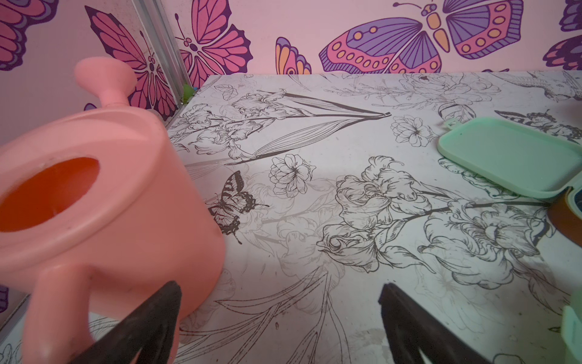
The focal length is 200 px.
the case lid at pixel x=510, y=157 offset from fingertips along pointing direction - 152 mm.
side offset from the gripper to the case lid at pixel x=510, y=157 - Right by 260 mm.
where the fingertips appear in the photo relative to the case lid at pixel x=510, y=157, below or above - Below.
